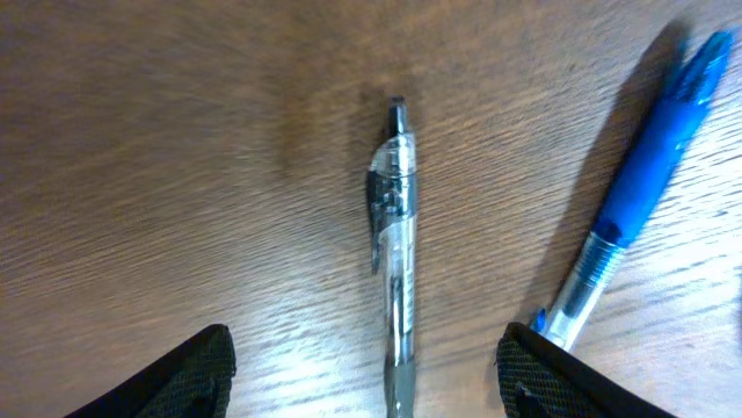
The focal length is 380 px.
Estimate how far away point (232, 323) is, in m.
0.140
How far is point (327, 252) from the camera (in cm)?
12.5
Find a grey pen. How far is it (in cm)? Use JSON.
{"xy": [392, 170], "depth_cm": 10.3}
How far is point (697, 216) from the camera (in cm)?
11.5
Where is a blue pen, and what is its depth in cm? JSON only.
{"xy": [681, 108], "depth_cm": 9.2}
